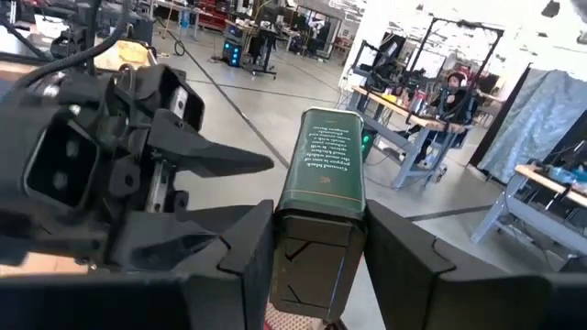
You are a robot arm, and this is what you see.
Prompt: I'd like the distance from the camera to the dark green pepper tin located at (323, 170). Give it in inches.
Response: The depth is 4.3 in.

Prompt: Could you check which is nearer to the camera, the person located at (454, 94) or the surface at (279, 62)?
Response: The person located at (454, 94) is the nearer one.

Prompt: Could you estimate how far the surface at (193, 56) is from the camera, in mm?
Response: I'd estimate 5921 mm.

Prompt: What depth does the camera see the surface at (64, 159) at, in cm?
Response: 15.5 cm.

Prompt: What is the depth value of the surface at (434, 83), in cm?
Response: I'd say 336.0 cm.

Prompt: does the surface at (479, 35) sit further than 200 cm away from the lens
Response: Yes

